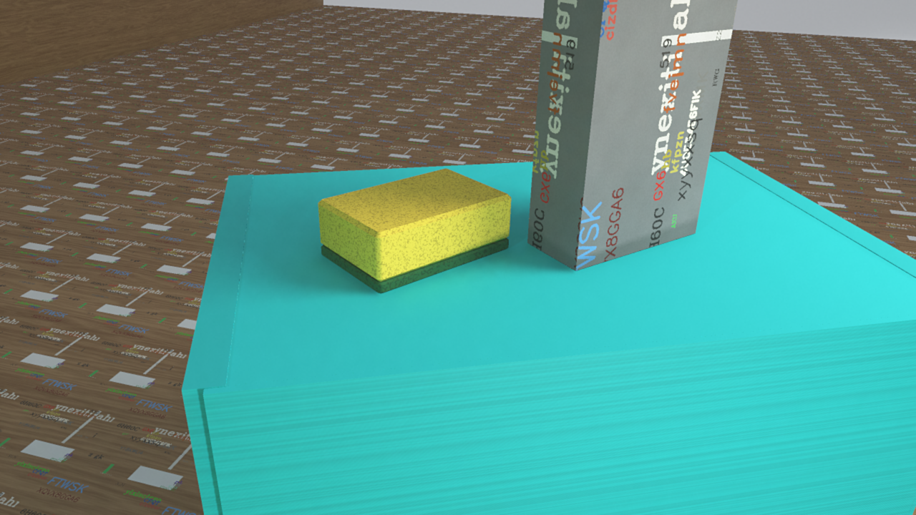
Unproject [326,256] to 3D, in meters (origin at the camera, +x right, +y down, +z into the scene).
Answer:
(-0.069, -0.001, 0.374)

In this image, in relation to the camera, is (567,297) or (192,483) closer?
(567,297)

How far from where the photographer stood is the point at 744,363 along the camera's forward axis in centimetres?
32.2

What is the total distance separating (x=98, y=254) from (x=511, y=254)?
128.8 cm

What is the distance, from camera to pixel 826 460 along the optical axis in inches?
14.29

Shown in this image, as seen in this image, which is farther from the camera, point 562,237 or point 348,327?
point 562,237

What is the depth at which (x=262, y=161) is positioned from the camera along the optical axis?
1.976 meters

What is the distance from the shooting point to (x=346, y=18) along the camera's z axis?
4.513 m

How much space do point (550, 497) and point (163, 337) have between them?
38.81 inches

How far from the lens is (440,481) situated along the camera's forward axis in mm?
315

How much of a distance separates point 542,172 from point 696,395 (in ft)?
0.439

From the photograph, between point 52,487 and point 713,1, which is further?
point 52,487

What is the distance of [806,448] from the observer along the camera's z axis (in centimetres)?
35.6

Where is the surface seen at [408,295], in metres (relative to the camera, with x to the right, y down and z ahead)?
(-0.024, 0.018, 0.343)

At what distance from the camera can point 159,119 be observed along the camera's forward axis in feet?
7.666

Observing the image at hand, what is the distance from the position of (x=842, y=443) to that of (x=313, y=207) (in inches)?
12.51

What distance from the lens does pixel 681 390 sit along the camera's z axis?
0.321 m
